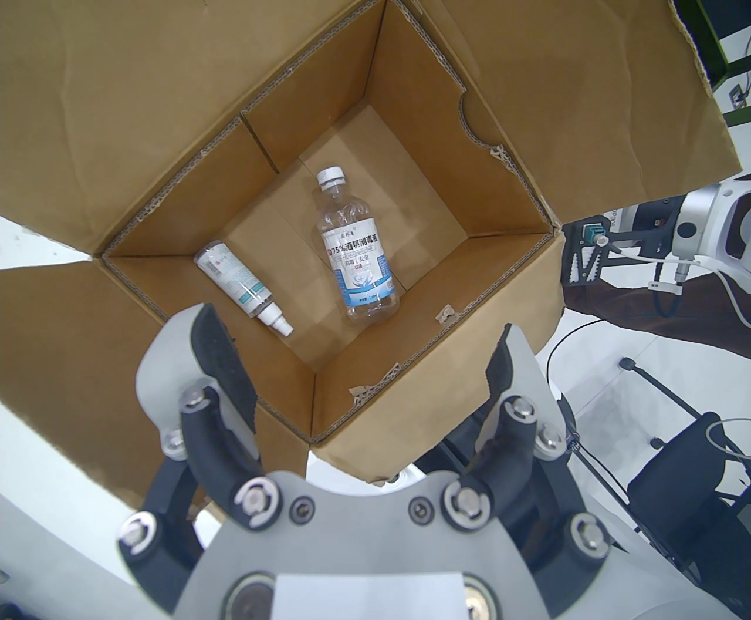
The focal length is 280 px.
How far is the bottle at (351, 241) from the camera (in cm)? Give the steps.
Actual span ~ 18.0 cm
Edges: (327, 168), (378, 319)
Apparent span = sqrt((378 - 327)**2 + (319 - 168)**2) = 159 px
Distance = focal length * actual span / apparent span = 280 * 18.0 / 159 = 31.7 cm
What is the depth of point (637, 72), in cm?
14.0
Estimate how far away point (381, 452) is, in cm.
25.0
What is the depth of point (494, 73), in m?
0.19
